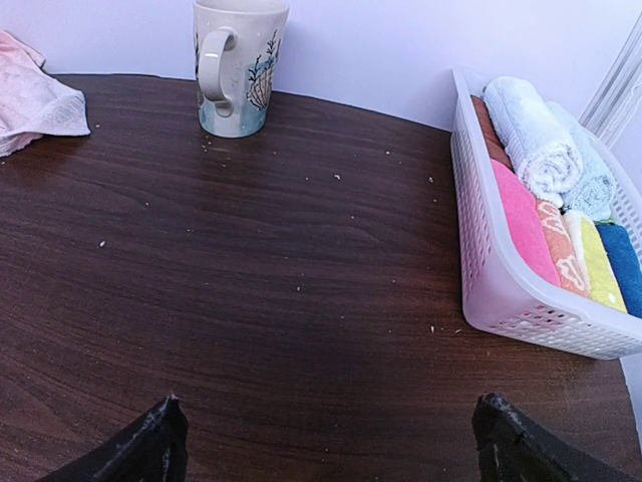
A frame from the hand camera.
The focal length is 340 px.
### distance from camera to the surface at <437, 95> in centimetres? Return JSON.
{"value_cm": 41.8}

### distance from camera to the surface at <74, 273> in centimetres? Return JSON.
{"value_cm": 20.6}

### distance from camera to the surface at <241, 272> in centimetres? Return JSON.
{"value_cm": 24.3}

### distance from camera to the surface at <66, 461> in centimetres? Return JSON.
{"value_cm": 12.9}

